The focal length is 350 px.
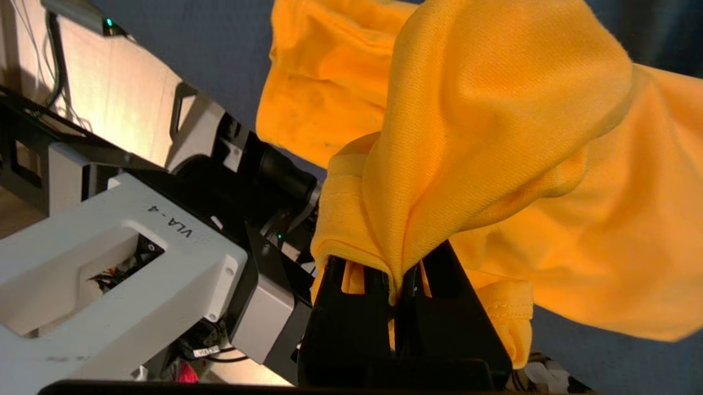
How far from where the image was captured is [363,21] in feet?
0.693

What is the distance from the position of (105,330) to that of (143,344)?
6.7cm

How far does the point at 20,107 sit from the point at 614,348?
0.719 m

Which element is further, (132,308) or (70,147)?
(70,147)

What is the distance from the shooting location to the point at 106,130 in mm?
1319

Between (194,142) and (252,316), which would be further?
(194,142)

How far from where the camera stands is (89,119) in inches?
52.29

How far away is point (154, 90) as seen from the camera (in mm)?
1120

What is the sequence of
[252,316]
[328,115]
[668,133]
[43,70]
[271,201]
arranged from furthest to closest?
[43,70] > [271,201] > [252,316] > [328,115] > [668,133]

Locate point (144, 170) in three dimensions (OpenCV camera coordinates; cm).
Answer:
(-27.7, -3.5, 46.3)

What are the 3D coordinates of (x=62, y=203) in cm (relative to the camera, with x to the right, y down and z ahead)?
(-39.7, 0.9, 47.4)

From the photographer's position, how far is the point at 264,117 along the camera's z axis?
0.266m

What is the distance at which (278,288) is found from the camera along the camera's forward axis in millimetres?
413

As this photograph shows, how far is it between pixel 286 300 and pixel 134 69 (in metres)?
1.077

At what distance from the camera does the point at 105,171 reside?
17.65 inches

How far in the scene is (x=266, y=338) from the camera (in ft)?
1.445

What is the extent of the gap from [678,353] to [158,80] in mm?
1281

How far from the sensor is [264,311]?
0.422m

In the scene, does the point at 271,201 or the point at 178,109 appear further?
the point at 178,109

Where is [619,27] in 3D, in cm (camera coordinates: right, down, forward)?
(14.1, -9.1, 18.8)

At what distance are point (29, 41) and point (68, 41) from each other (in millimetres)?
212

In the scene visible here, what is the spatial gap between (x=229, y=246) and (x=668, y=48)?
42.5 centimetres

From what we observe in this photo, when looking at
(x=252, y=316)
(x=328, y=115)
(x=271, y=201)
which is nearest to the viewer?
(x=328, y=115)
